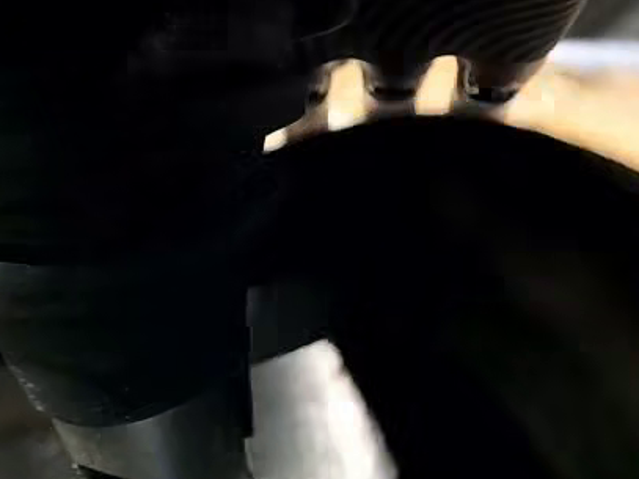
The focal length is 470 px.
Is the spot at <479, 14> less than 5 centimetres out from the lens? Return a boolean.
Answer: false
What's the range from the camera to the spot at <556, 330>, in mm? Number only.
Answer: 118
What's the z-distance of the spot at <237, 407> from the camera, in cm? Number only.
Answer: 8.2
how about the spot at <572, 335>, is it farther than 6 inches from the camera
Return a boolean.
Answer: false
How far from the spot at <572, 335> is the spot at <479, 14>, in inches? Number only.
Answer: 3.0
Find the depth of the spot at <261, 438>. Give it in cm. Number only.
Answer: 11.0
